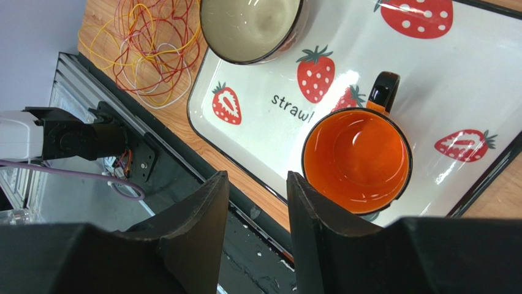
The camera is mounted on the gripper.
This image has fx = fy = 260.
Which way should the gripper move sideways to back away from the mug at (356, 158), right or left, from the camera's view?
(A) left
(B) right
A
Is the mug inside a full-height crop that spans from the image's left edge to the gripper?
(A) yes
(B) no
B
